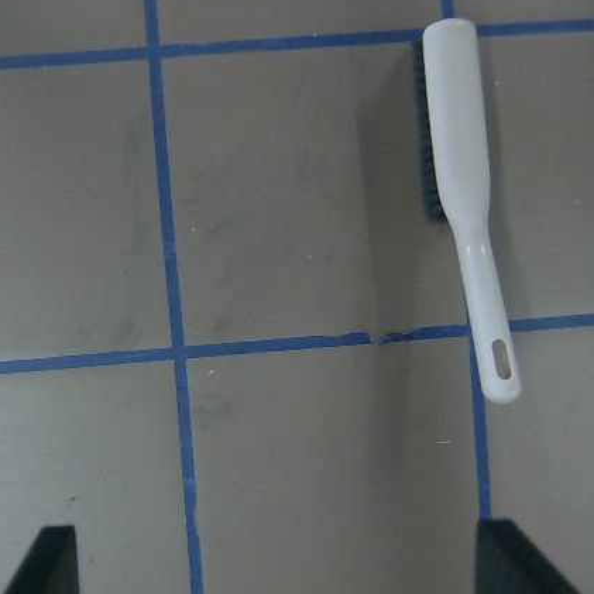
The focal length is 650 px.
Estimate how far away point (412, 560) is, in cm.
53.2
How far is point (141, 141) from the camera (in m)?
0.514
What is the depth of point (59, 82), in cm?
51.1
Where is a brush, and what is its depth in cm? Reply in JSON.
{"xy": [455, 158], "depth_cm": 47.0}
